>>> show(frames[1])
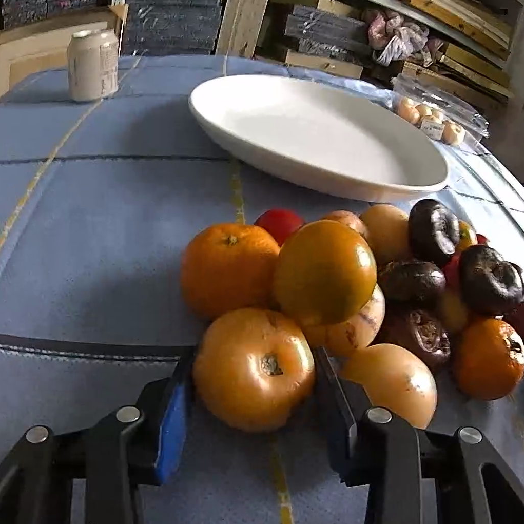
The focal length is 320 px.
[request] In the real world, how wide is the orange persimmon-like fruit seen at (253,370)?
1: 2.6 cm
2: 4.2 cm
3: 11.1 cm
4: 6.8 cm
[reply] 2
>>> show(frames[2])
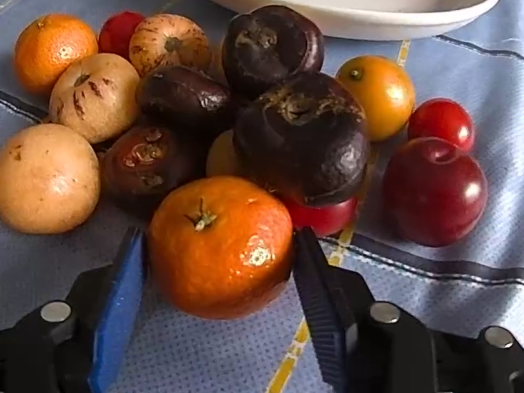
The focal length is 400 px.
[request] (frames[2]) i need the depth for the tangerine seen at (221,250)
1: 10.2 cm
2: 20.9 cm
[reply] 1
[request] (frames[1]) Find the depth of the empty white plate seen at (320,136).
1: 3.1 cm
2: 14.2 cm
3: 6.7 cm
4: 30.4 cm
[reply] 4
